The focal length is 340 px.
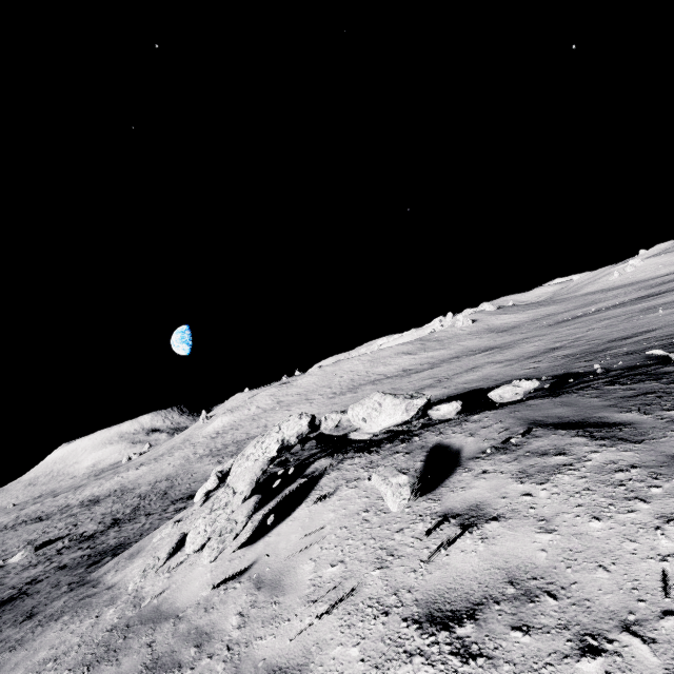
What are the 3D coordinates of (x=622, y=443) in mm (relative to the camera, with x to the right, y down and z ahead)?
(2849, 1065, 3357)

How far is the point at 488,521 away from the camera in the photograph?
123 inches

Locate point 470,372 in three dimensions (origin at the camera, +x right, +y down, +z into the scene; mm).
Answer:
(15812, 4188, 40000)

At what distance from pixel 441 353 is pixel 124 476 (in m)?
66.1

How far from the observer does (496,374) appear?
3359 cm

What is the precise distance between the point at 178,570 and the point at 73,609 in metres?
2.56

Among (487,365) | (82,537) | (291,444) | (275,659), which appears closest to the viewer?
(275,659)

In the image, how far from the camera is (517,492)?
10.9 ft

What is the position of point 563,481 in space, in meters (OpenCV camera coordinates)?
(2.12, 1.35, 3.15)

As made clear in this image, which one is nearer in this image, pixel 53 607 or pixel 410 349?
pixel 53 607

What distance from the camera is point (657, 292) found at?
5388cm

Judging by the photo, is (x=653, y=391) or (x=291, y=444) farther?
(x=291, y=444)

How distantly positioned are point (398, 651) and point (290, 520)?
3.05 meters

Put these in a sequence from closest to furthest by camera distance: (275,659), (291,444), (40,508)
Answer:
(275,659)
(291,444)
(40,508)

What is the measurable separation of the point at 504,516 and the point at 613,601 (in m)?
1.09

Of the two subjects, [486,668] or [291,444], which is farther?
[291,444]

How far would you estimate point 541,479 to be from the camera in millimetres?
3324

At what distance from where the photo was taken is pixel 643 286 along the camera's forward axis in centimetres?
6775

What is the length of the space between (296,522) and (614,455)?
399 centimetres

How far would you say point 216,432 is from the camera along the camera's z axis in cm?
6962

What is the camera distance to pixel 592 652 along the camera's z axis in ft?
5.94

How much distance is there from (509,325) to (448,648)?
267ft

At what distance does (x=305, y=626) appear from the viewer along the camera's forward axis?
2.94m
